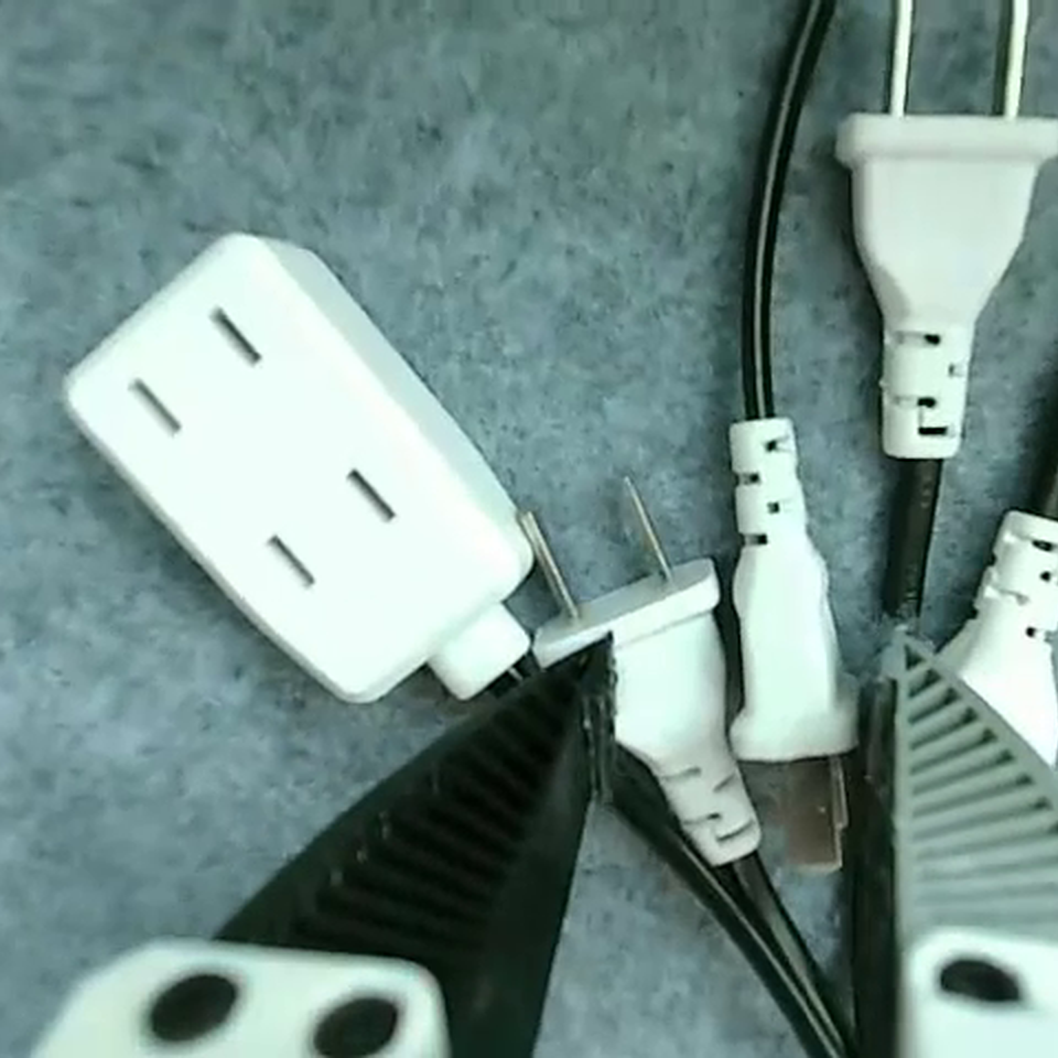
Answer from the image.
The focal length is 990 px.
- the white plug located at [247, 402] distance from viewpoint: 9.9 centimetres
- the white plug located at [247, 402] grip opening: 2.9 centimetres
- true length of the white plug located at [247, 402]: 5.1 centimetres
